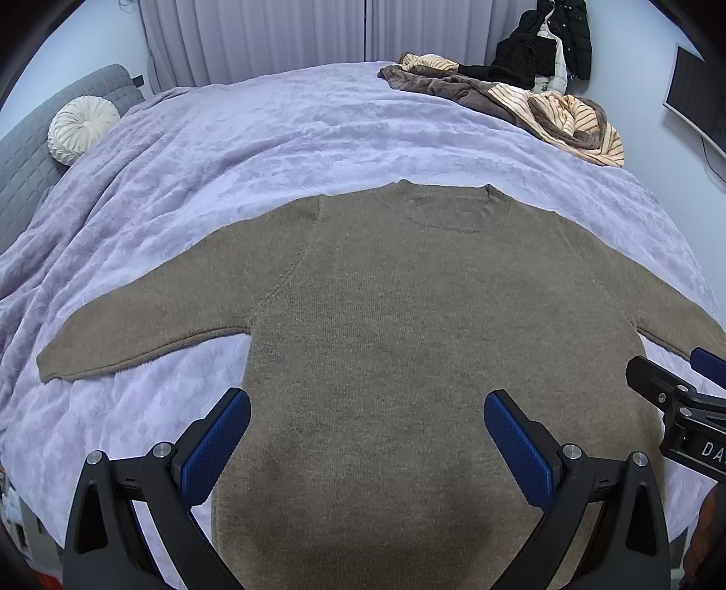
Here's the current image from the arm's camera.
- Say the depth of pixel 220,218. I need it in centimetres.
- 32.7 centimetres
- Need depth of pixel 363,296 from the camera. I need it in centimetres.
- 25.3 centimetres
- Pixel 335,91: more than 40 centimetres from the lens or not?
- Yes
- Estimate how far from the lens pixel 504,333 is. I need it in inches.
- 8.8 inches
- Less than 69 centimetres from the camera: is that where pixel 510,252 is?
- Yes
